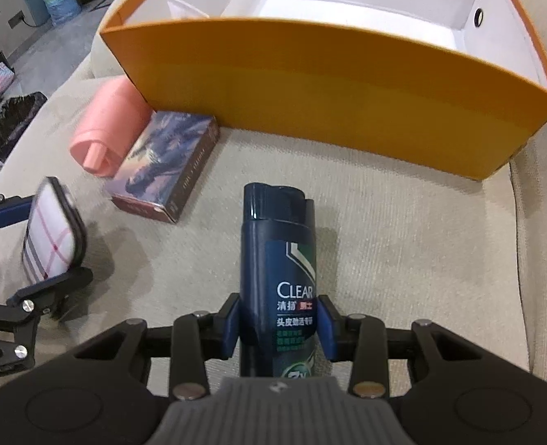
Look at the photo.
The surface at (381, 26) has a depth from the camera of 280 millimetres.
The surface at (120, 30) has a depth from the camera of 159 millimetres.
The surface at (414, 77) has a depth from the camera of 147 millimetres.
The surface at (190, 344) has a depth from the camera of 76 millimetres.
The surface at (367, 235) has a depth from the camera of 203 millimetres.
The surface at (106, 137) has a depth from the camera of 208 millimetres.
